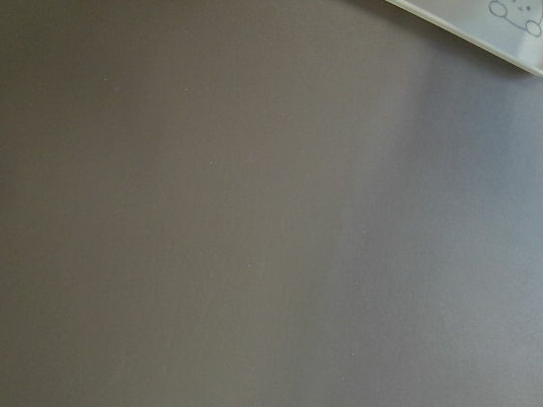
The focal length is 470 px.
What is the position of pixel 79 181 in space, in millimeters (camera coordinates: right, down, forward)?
(-115, -13, 284)

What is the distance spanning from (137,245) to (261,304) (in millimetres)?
93

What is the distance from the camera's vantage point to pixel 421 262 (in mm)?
368

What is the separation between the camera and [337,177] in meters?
0.343

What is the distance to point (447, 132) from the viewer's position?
1.236 ft

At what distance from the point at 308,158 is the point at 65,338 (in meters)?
0.196

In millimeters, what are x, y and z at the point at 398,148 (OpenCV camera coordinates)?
(97, -42, 361)

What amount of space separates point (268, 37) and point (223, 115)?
0.209 ft

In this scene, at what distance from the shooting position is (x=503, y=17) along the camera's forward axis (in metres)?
0.398

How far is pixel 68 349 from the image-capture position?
280 millimetres

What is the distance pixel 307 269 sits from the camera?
33.4cm

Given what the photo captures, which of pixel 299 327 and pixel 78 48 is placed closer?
pixel 78 48

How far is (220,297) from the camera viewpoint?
1.025 feet

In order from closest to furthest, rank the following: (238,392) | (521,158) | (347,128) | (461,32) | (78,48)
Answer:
(78,48) → (238,392) → (347,128) → (461,32) → (521,158)

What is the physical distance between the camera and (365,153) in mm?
351

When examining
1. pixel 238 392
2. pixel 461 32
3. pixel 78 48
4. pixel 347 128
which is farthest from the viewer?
pixel 461 32

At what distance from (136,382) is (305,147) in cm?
19.2

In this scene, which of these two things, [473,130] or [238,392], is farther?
[473,130]

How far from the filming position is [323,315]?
0.338 meters

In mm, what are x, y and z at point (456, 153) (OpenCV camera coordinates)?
(148, -40, 380)

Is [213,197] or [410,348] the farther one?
[410,348]

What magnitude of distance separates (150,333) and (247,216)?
3.88 inches

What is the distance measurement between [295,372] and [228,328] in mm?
60
